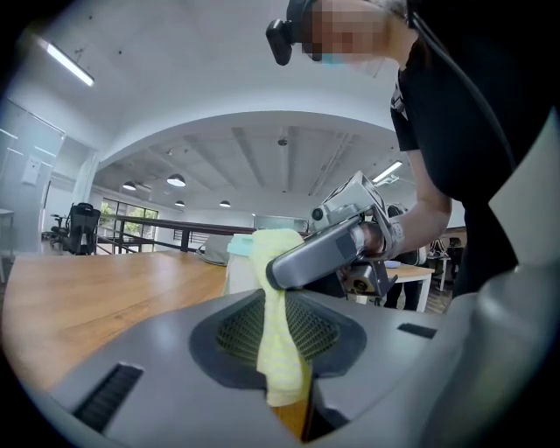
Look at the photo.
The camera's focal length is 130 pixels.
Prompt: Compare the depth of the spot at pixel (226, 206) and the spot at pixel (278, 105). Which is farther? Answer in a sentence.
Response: Depth comparison of the spot at pixel (226, 206) and the spot at pixel (278, 105): the farther is the spot at pixel (226, 206).

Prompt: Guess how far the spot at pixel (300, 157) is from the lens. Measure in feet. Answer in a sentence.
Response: The spot at pixel (300, 157) is at a depth of 13 ft.

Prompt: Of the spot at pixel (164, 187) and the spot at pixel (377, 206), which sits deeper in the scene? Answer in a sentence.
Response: Comparing the spot at pixel (164, 187) with the spot at pixel (377, 206), the object at greater depth is the spot at pixel (164, 187).

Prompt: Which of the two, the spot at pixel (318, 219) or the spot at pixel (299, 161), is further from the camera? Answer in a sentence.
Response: Depth comparison of the spot at pixel (318, 219) and the spot at pixel (299, 161): the farther is the spot at pixel (299, 161).

